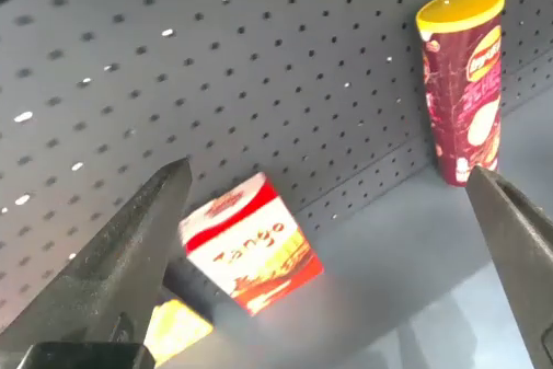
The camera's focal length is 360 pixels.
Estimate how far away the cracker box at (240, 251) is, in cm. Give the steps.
Actual span: about 9.9 cm
Edge pixels: (205, 274), (294, 219)
Apparent span = sqrt((294 - 205)^2 + (274 - 219)^2) = 105 px
Depth = focal length * actual span / apparent span = 360 * 9.9 / 105 = 33.9 cm
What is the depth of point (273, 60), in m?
0.311
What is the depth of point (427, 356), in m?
0.319
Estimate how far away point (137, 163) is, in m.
0.307
